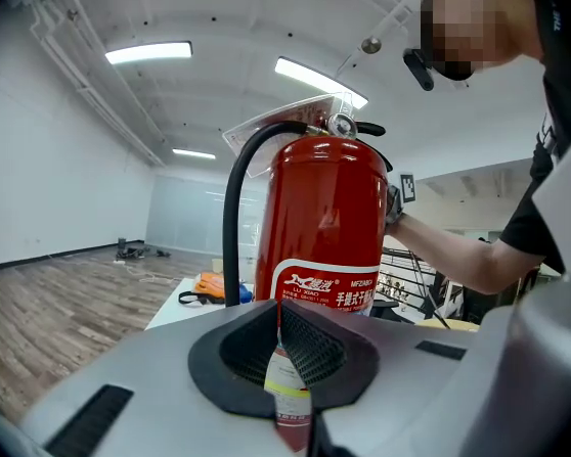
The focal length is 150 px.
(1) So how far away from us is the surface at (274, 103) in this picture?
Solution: Close to 2.8 m.
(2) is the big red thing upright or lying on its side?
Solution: upright
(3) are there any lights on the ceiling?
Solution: yes, several
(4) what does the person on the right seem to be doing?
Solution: holding a fire extinguisher steady
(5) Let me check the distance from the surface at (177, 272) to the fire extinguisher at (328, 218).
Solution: 3.4 m or so.
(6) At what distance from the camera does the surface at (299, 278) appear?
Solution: About 0.1 m.
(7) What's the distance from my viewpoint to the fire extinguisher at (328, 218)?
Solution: Around 0.1 m.
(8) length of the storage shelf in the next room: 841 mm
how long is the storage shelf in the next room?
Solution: the storage shelf in the next room is 841 mm long.
